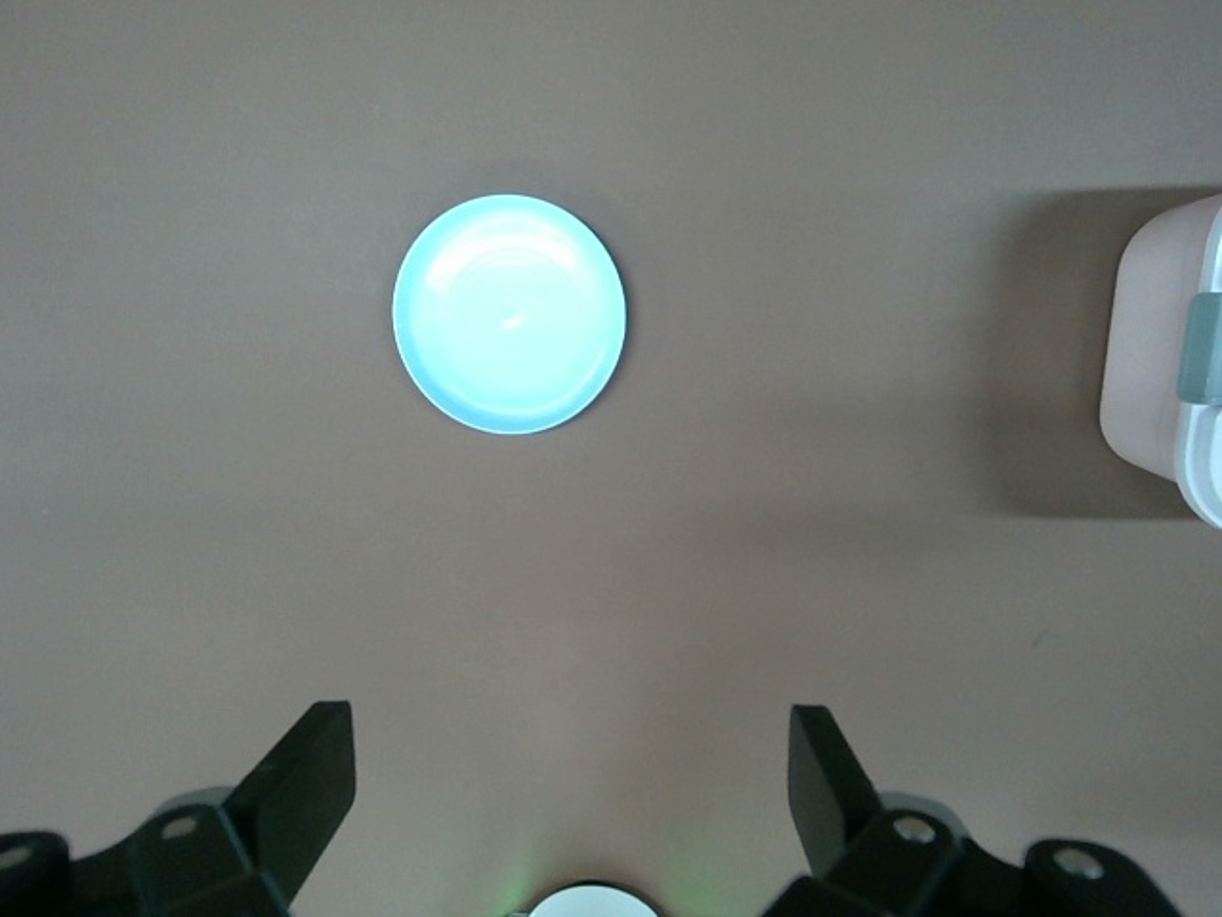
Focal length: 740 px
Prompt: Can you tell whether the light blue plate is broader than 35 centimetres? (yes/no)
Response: No.

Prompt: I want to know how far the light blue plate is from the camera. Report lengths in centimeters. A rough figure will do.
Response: 59

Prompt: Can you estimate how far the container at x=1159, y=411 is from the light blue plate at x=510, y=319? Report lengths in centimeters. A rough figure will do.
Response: 47

